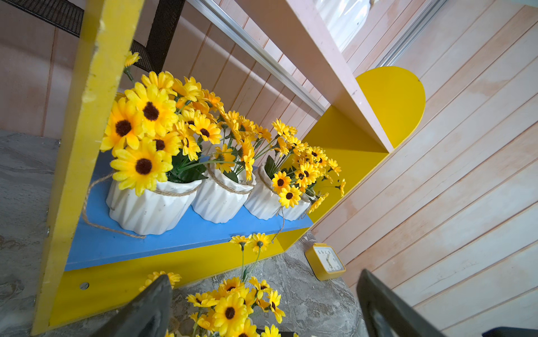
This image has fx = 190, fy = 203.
Input: Poking the blue board at column 99, row 247 so it moves away from the image's vertical centre line: right or left side?
Output: Right.
Input: Which way should the blue board at column 99, row 247 be pushed to move it toward the nearest side edge of the photo, right or left?
Output: Left.
